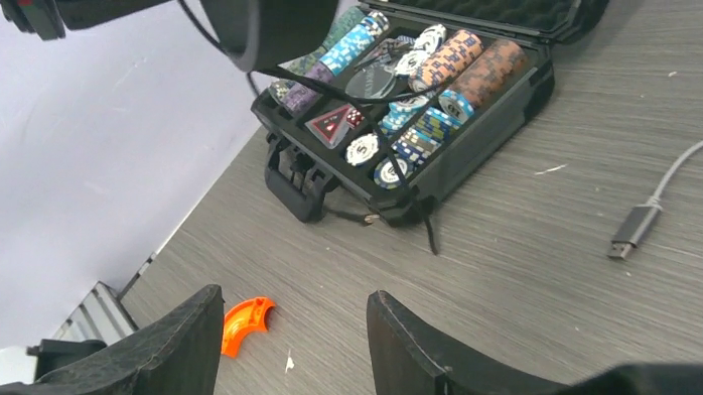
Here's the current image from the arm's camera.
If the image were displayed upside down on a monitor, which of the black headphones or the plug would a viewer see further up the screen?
The plug.

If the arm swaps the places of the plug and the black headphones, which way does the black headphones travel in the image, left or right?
Right.

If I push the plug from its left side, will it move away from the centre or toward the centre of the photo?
Away from the centre.

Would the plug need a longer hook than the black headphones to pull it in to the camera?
Yes.

